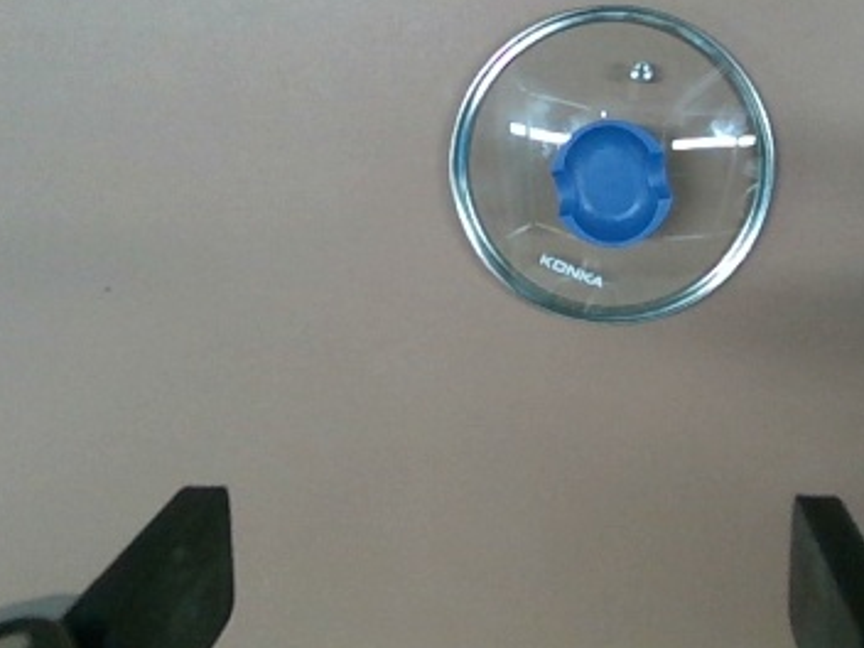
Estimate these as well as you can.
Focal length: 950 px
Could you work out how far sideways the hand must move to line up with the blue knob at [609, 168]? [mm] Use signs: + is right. 28
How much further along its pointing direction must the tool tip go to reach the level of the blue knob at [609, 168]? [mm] 296
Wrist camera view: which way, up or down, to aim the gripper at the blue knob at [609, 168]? up
